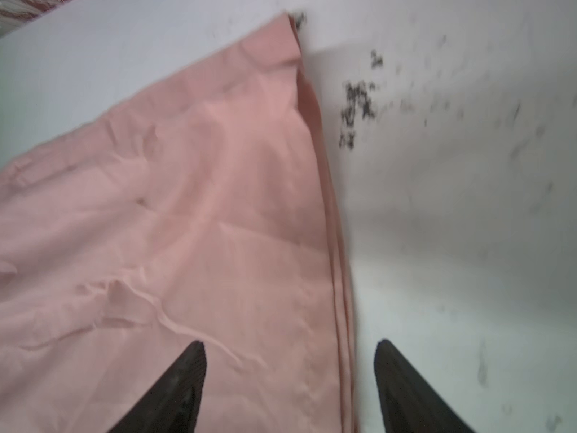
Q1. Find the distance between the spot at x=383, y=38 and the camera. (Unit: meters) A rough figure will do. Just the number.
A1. 0.17

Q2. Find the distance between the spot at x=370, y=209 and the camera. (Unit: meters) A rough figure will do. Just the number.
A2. 0.16

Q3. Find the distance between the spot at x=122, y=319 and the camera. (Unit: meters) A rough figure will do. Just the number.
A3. 0.19

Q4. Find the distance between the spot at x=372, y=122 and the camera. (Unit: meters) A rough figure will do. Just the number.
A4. 0.16

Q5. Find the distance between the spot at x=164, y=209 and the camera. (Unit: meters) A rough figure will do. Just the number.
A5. 0.19

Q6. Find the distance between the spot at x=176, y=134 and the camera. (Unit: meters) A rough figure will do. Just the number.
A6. 0.19

